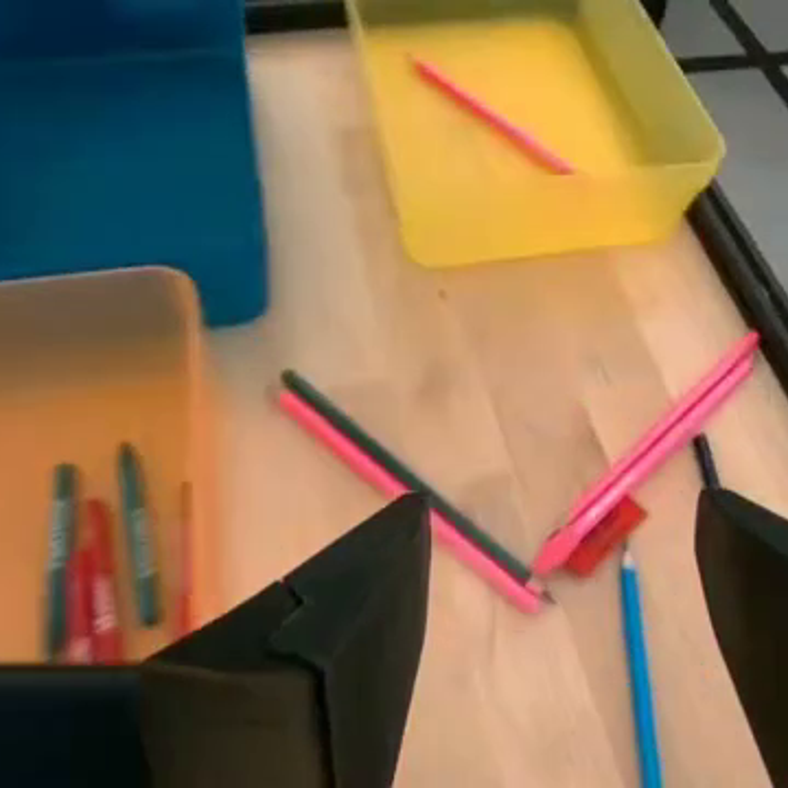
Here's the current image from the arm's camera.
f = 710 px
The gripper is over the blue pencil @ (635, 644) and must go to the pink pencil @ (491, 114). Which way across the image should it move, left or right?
left

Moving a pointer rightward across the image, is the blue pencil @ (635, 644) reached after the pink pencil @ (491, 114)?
yes

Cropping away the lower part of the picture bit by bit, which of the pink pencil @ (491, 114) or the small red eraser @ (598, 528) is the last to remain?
the pink pencil

